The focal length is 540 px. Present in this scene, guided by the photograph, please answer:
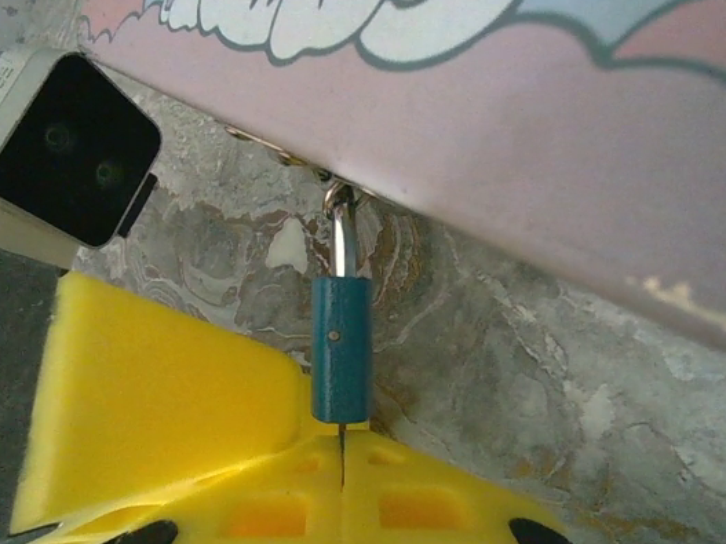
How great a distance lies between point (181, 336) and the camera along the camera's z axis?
80 millimetres

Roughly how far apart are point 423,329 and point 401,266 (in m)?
0.018

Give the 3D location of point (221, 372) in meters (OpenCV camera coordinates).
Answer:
(-0.022, 0.015, 0.081)

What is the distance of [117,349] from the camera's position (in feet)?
0.244

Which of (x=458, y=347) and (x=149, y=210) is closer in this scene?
(x=458, y=347)

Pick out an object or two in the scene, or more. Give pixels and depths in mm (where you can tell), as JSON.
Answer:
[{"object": "box", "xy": [514, 92]}, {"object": "padlock", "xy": [342, 365], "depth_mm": 90}]

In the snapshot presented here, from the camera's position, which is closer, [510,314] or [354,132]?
[354,132]

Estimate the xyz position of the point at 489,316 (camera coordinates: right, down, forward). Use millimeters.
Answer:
(28, 10, 122)

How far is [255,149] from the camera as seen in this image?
200 mm

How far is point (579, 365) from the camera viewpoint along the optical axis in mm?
107

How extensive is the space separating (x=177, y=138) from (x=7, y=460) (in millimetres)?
205

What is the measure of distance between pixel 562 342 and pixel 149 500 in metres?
0.080

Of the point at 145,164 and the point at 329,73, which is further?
the point at 145,164

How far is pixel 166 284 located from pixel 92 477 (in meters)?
0.168

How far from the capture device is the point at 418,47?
0.062 meters

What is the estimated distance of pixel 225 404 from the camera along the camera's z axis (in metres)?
0.080

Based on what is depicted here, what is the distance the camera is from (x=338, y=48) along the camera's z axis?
0.229 feet

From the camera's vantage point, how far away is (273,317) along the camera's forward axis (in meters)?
0.173
